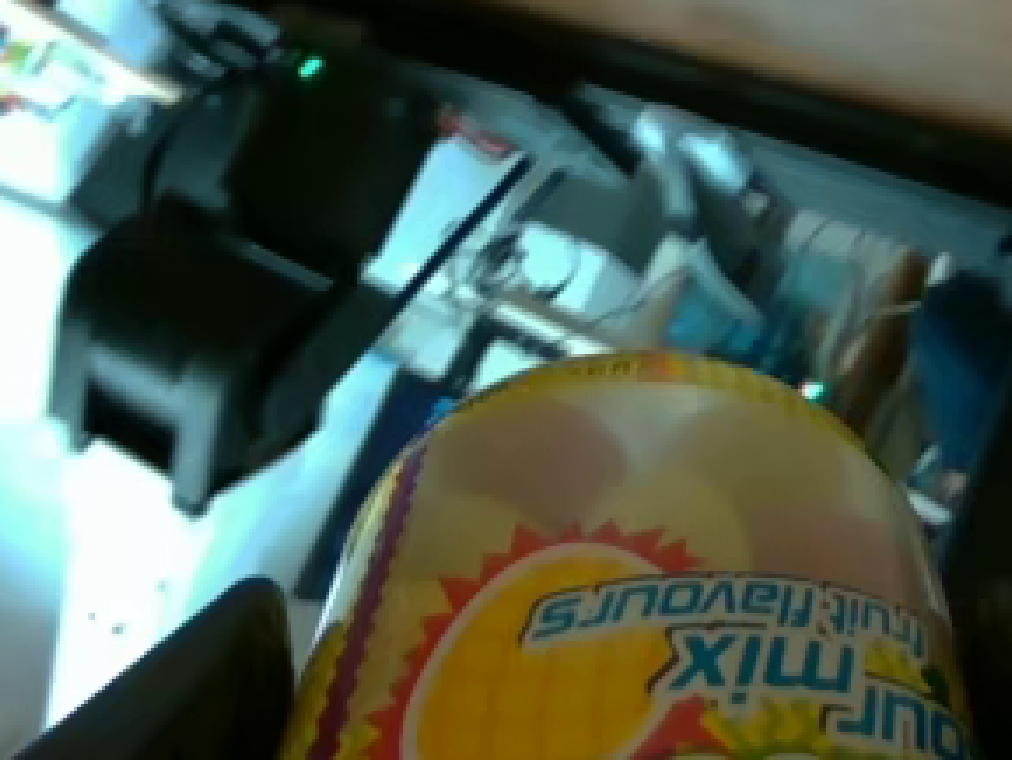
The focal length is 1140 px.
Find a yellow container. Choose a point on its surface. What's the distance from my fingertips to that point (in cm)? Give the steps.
Where the fingertips would meet: pixel (627, 634), depth ≈ 9.5 cm
Yellow container: pixel (628, 663), depth ≈ 7.2 cm
Ahead = object depth - fingertip depth = 7.2 - 9.5 = -2.3 cm
Right of the fingertips ≈ 0.0 cm
Down from the fingertips ≈ -0.6 cm
Distance = √(ahead² + right² + down²) = √((-2.3)² + 0.0² + (-0.6)²) = 2.4 cm
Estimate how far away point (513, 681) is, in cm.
7.2
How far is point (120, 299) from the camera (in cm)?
33.3
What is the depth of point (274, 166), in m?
0.355
